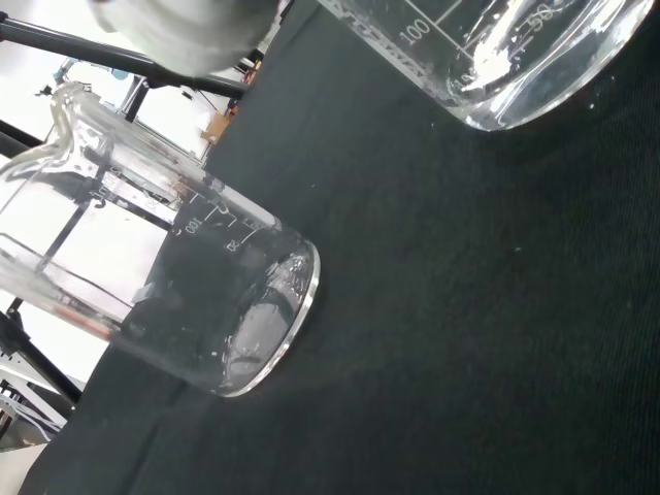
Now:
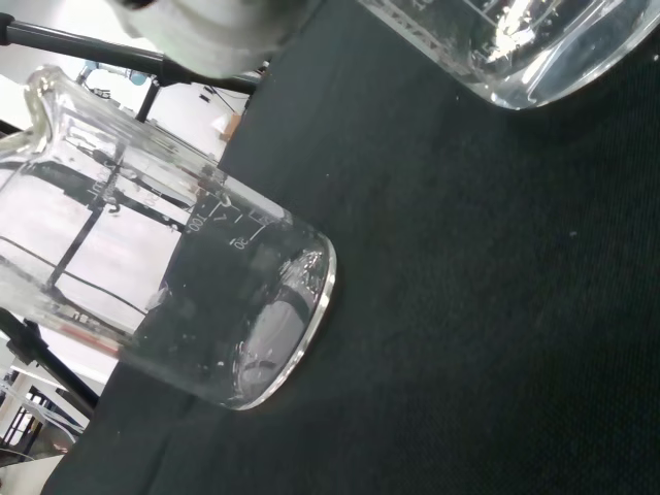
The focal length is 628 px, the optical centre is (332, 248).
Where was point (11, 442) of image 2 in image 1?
out of view
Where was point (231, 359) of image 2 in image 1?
[220, 350]
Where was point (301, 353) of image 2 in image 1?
[286, 346]
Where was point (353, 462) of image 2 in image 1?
[330, 439]
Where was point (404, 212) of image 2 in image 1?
[382, 224]
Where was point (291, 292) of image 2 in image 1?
[277, 292]
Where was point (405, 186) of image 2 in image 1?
[384, 200]
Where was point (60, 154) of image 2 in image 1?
[81, 163]
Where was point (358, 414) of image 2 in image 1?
[336, 398]
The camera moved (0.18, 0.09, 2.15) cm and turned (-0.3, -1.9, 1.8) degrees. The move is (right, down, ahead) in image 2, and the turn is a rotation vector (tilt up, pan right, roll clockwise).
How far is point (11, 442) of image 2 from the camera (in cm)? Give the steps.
Same point in image 1: out of view, so can't triangulate
Depth by eye: about 274.0 cm
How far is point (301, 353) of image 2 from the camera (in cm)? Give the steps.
Same point in image 1: (286, 346)
Lens distortion: small
With the camera's turn undone = (286, 346) rotated by (0.3, 1.9, -1.8) degrees = (310, 344)
Disparity in x = 310 - 301 = 9 px, too small to triangulate
Depth by eye: about 18.3 cm
